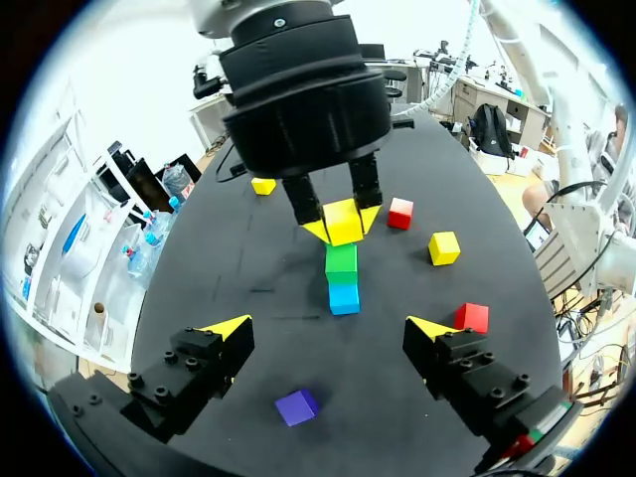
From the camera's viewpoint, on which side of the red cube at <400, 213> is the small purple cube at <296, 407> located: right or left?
left
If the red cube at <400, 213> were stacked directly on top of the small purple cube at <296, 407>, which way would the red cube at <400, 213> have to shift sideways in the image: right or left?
left
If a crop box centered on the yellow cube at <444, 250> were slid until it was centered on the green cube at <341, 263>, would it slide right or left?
left
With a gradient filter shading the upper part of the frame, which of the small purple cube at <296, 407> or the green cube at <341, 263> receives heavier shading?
the green cube
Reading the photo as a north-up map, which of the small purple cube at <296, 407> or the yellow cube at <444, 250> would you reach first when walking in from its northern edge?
the yellow cube
